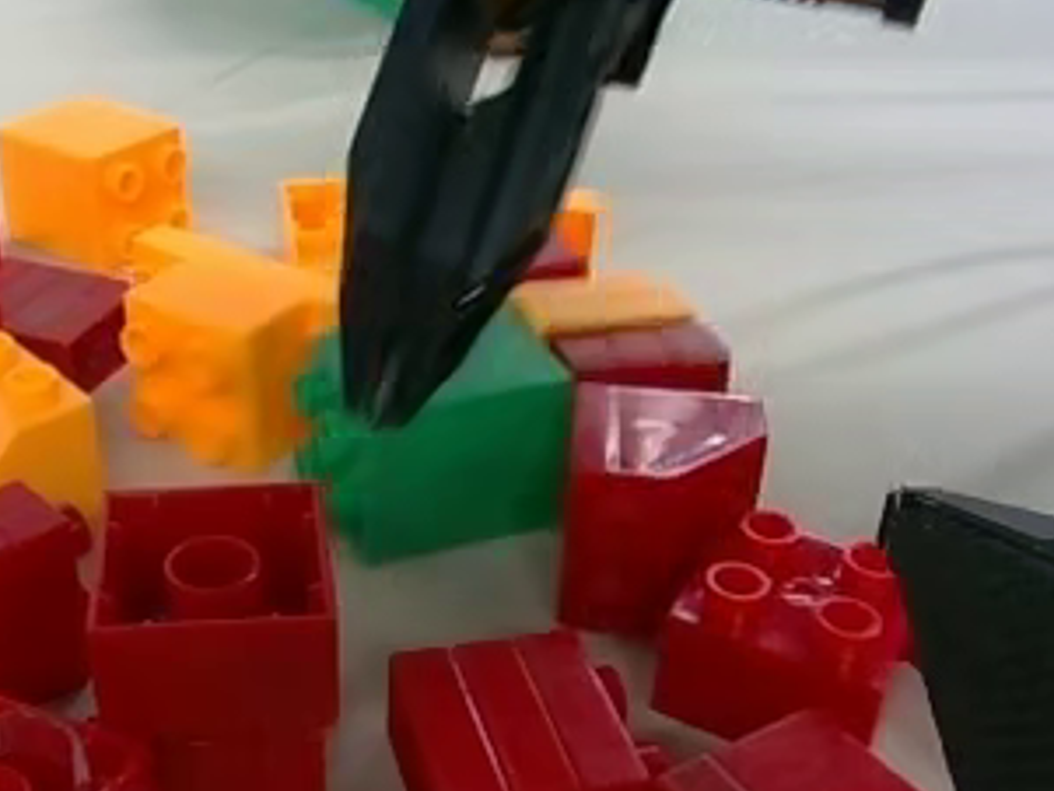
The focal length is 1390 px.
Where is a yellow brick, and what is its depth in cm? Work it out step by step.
Location: (89, 166)
Edge pixels: (3, 191), (184, 180)
Apparent size = sqrt((184 - 3)^2 + (191 - 180)^2) = 181 px
Physical size ≈ 4.7 cm
Depth = focal length * physical size / apparent size = 1390 * 4.7 / 181 = 36.1 cm
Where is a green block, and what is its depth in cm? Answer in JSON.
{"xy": [477, 470], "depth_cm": 23.6}
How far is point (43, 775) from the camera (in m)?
0.169
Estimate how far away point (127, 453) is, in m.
0.268
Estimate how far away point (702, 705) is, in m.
0.201
